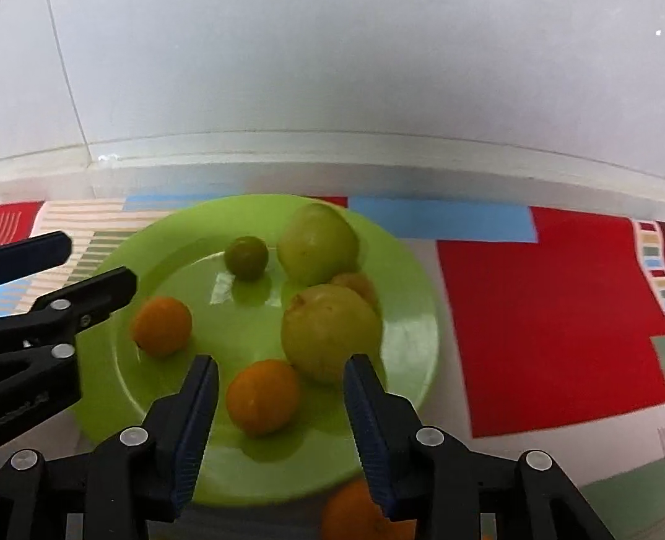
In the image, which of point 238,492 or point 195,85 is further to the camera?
point 195,85

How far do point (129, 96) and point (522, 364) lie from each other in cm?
34.2

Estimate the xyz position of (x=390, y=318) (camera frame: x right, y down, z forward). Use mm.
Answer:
(33, 27, 212)

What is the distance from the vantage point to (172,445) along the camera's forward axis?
0.068 m

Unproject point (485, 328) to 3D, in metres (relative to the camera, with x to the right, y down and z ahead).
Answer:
(0.097, 0.037, 0.226)

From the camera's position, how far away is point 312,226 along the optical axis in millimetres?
217

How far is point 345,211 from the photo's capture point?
0.897 feet

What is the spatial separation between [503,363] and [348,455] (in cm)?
11.2

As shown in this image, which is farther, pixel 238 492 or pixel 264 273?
pixel 264 273

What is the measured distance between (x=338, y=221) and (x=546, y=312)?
157 mm

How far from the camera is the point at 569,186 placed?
0.943ft

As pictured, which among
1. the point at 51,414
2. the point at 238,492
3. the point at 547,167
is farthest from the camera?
the point at 547,167

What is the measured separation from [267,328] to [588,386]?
206mm

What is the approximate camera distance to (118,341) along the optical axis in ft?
0.636

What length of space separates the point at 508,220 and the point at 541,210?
3.9 cm

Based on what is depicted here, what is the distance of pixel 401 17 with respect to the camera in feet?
0.710

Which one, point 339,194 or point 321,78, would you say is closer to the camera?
point 321,78

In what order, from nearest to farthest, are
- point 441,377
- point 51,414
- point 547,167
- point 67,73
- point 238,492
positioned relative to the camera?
point 51,414
point 238,492
point 441,377
point 67,73
point 547,167

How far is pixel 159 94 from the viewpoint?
0.253 metres

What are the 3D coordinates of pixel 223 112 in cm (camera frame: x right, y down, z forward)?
(-8.2, -12.2, 26.8)

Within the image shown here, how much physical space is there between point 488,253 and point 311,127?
0.165m

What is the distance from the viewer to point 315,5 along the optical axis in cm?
21.1

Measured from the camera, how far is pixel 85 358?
6.97 inches
